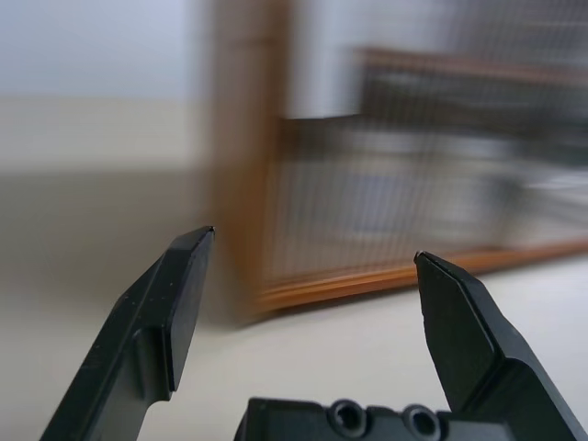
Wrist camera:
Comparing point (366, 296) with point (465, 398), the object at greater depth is point (366, 296).
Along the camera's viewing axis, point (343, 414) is 64 millimeters out.
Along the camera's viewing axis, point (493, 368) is 69 millimeters out.
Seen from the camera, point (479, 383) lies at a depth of 73 millimeters.
